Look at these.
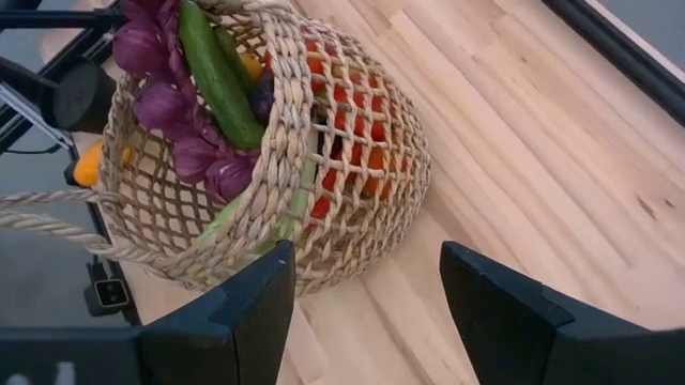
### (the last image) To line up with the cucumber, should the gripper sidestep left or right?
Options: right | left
left

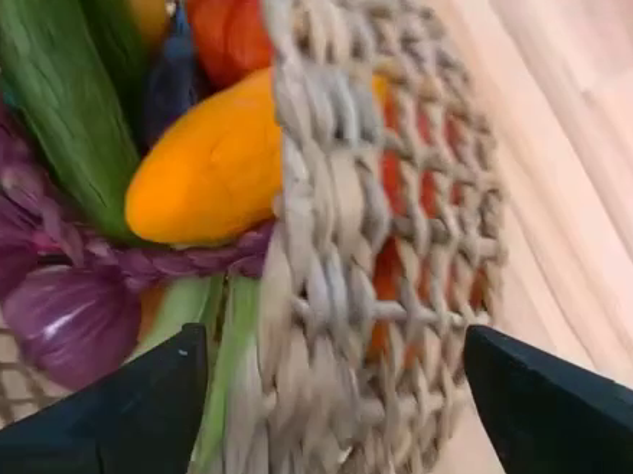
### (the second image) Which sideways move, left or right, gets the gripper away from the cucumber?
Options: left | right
right

